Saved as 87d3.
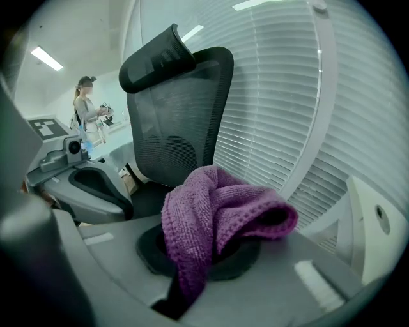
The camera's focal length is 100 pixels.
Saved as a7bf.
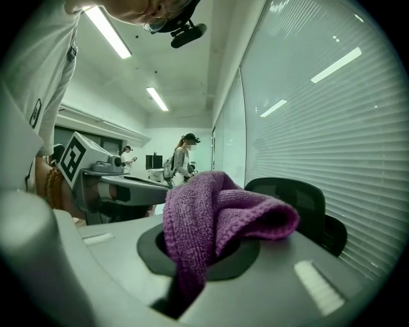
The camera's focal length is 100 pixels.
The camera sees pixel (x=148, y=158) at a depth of 127.1 in.
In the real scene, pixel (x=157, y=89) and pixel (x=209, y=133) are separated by 106.3 in, point to point.
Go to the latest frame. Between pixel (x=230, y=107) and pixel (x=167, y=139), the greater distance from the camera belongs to pixel (x=167, y=139).
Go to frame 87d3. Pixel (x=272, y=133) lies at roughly 9.5 in from the camera.
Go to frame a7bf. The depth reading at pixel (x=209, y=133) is 167.1 in.
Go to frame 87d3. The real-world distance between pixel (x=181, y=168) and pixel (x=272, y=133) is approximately 13.3 in.
